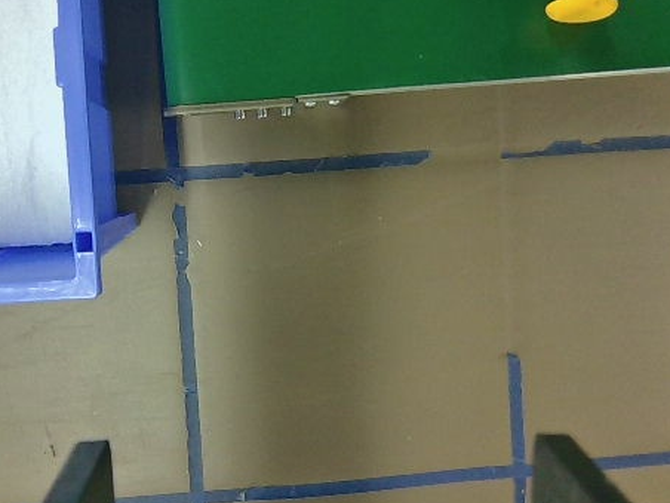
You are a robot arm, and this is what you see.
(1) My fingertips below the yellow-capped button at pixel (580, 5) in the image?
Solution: Yes.
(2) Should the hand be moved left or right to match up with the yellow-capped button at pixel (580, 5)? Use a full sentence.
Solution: To bring the tool in line with the yellow-capped button at pixel (580, 5), nudge it right.
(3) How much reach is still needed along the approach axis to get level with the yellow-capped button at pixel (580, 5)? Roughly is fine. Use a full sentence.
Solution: In the pointing direction, the distance still to close between the jaws and the yellow-capped button at pixel (580, 5) is 26 cm.
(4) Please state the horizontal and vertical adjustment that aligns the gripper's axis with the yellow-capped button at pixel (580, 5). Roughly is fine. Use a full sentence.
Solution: Aligning the claw with the yellow-capped button at pixel (580, 5) in the gripper frame takes 17 cm right and 15 cm up.
